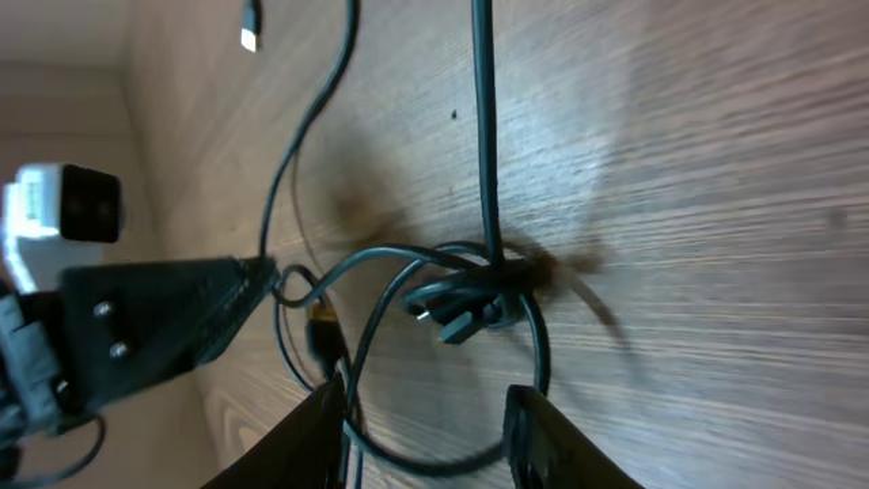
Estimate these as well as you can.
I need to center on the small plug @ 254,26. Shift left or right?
left
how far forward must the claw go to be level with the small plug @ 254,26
287 millimetres
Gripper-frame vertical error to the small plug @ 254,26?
up by 83 millimetres
